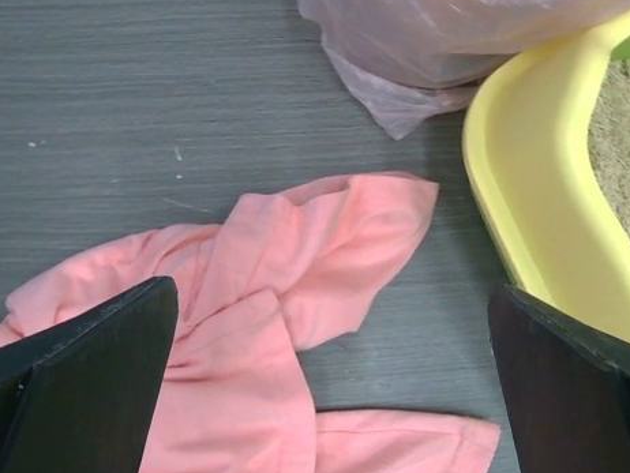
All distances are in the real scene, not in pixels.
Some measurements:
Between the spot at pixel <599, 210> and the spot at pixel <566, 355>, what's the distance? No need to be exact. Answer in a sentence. The distance of the spot at pixel <599, 210> from the spot at pixel <566, 355> is about 0.19m.
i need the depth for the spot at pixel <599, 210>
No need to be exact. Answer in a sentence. In this image, the depth of the spot at pixel <599, 210> is roughly 0.26m.
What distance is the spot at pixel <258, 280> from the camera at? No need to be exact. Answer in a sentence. From the lens, the spot at pixel <258, 280> is about 0.35m away.
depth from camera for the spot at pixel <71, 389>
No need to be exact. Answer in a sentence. Seen from the camera, the spot at pixel <71, 389> lies at a depth of 0.09m.
